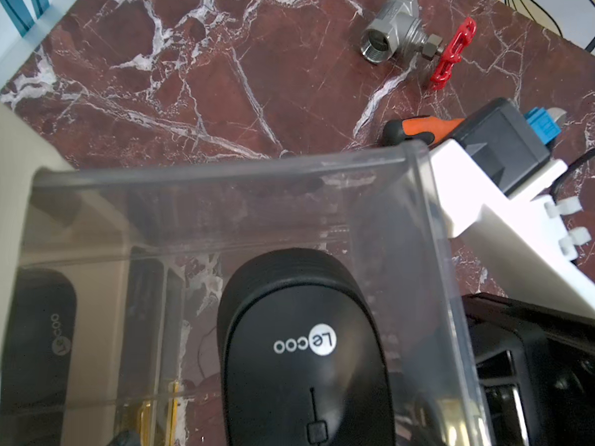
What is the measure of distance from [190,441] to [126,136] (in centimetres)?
27.1

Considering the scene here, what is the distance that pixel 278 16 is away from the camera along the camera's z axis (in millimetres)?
396

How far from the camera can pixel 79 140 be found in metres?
0.319

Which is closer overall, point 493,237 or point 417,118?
point 493,237

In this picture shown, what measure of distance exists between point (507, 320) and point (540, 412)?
0.034 metres

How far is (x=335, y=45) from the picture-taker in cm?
39.8

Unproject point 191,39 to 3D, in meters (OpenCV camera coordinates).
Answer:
(-0.115, -0.183, 0.370)

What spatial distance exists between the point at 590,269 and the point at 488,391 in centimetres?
33.4

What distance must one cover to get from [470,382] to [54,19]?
481 millimetres

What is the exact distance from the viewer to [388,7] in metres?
0.379

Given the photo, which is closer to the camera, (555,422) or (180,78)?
(555,422)

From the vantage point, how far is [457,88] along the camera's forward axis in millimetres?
409

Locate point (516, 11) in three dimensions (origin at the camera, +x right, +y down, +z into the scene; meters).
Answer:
(0.266, -0.240, 0.454)

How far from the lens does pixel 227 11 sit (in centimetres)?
38.7

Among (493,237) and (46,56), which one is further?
(46,56)

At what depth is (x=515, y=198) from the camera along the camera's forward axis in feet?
0.431

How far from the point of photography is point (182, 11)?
378mm
